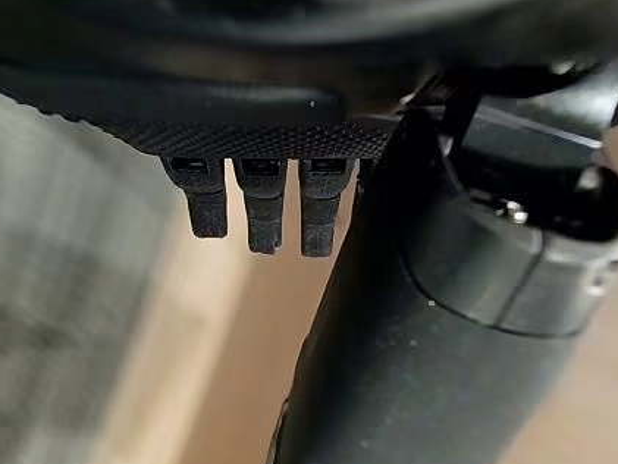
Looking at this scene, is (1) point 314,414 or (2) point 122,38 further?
(1) point 314,414

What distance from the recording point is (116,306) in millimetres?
681

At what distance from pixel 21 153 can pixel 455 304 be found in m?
0.63

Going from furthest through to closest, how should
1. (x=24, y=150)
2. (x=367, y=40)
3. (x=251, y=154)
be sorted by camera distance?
(x=24, y=150) → (x=251, y=154) → (x=367, y=40)

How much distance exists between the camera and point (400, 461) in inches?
2.69

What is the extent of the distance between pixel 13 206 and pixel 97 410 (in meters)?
0.35

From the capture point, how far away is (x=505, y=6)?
4.8 cm

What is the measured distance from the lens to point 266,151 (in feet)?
0.31

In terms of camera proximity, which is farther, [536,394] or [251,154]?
[251,154]

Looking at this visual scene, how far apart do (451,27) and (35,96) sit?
0.06 m

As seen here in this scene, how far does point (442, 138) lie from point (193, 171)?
0.278 ft

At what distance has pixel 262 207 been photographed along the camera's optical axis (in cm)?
16.8

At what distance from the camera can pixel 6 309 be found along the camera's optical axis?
58.5 cm

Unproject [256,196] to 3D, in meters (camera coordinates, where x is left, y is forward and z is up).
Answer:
(0.018, 0.152, 0.012)

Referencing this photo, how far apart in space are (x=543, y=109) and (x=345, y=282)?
0.115 feet

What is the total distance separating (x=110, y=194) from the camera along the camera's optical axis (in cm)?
63.2

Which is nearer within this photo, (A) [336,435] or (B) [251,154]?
(A) [336,435]

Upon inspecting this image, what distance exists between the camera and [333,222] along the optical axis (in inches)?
7.12

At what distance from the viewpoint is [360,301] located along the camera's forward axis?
64 mm

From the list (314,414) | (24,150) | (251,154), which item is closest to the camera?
(314,414)

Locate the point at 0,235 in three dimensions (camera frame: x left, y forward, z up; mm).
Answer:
(389, 559, -5)

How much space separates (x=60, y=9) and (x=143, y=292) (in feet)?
2.28

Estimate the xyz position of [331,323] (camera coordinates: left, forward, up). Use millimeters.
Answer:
(-3, 70, -14)
